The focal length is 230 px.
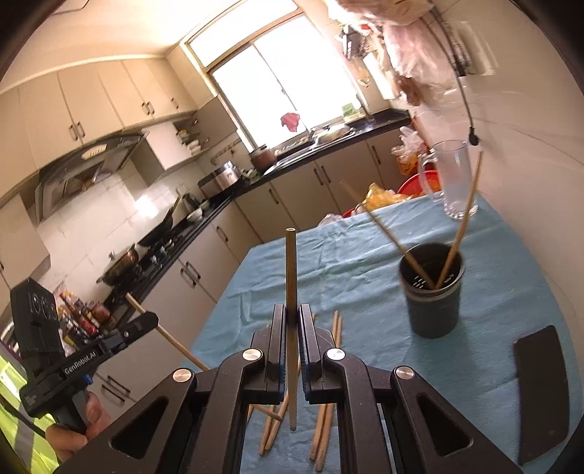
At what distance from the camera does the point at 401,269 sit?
0.773ft

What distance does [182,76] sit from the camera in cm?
156.4

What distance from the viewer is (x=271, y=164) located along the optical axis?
1.863 m

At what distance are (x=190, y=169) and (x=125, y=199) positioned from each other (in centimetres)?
87.2

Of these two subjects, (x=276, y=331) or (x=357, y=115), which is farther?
(x=357, y=115)

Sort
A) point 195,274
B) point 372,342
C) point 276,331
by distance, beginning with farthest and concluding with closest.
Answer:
point 195,274, point 372,342, point 276,331

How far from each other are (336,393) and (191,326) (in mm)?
1235

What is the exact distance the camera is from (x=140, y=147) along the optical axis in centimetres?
136.4

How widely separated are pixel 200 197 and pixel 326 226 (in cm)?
185.1

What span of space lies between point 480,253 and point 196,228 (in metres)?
1.401

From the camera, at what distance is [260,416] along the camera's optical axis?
0.257m

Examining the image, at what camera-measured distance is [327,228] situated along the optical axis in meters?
0.599

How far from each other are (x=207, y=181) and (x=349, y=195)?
1.093 m

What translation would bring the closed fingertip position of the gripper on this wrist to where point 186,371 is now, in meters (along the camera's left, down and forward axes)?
(0.039, 0.008, -0.060)

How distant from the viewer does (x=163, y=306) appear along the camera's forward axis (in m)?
0.994

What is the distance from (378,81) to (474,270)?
1575 mm

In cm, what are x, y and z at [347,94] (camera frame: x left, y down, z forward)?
(-50.7, -134.2, 150.5)

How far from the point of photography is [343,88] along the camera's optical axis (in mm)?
1485

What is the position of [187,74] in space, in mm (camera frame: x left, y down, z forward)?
(1016, -1792, 1554)

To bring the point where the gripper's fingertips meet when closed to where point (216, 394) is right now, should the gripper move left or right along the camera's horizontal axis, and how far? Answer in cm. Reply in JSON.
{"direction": "left", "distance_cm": 2.4}

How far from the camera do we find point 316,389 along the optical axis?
0.067 meters

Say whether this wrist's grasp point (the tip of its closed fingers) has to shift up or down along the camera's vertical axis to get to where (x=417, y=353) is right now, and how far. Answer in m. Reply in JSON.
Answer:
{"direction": "down", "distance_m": 0.092}

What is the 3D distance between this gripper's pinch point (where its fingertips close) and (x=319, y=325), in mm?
245

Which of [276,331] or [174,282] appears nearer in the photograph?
[276,331]

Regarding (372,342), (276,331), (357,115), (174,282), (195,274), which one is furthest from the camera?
(357,115)

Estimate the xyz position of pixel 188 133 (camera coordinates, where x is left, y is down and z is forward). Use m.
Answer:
(1.009, -1.205, 1.880)

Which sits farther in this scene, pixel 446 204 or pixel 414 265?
pixel 446 204
